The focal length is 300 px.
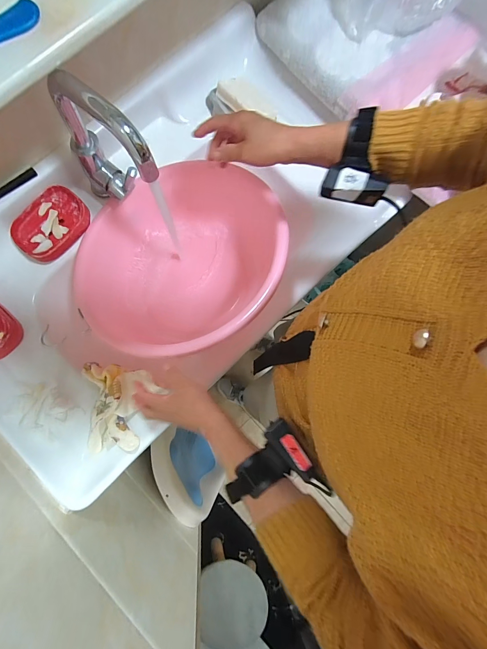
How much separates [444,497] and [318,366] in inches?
4.76

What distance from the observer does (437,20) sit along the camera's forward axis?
0.544 metres

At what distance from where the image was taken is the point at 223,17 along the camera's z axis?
0.520 meters

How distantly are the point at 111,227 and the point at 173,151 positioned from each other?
197mm

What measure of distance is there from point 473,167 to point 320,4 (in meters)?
0.448

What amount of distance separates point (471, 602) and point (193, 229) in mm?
584

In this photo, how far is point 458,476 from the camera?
0.166m

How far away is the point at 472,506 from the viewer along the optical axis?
0.158 m

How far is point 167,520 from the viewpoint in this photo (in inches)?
26.77

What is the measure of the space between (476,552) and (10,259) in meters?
0.635

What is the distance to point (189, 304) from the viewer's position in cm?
56.7

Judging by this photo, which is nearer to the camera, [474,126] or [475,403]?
[475,403]

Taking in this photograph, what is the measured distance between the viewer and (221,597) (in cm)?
102.1

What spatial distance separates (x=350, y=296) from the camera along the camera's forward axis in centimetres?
27.6

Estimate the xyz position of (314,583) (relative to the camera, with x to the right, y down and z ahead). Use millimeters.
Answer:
(56, 221, 268)

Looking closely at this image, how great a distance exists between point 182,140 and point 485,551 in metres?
0.670

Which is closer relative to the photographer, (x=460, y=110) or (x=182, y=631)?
(x=460, y=110)

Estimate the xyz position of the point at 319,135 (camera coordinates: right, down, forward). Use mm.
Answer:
(83, -222, 370)

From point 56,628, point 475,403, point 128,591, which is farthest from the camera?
point 128,591

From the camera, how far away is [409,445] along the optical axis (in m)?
0.188

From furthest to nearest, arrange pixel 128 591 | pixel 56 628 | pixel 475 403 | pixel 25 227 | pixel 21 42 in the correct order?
pixel 25 227, pixel 128 591, pixel 56 628, pixel 21 42, pixel 475 403

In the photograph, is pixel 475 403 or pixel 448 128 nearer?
pixel 475 403

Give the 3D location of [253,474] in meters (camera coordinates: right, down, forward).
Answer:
(0.005, 0.163, 0.333)
